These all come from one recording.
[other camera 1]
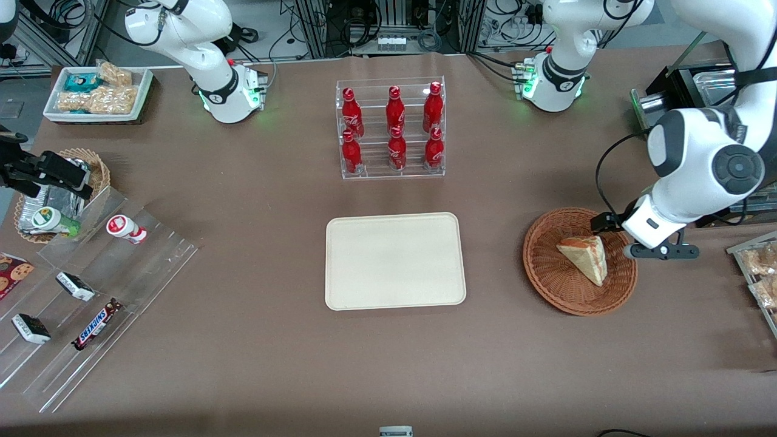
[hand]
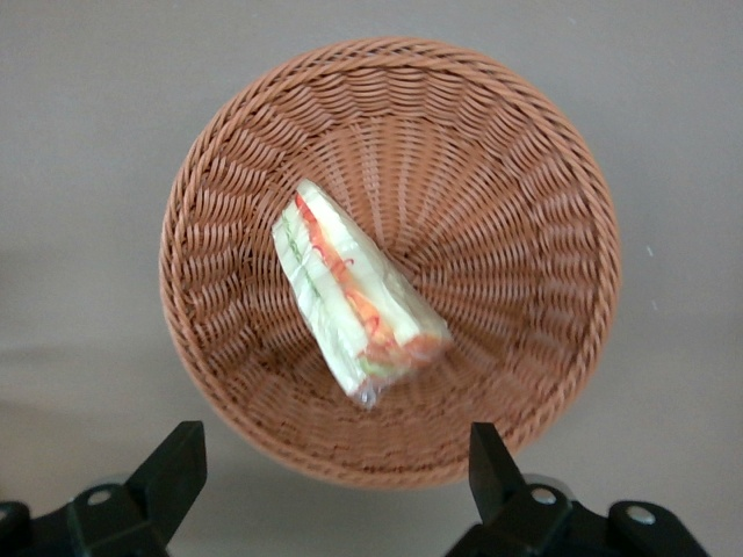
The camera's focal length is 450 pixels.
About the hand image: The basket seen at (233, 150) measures 28.8 centimeters across.
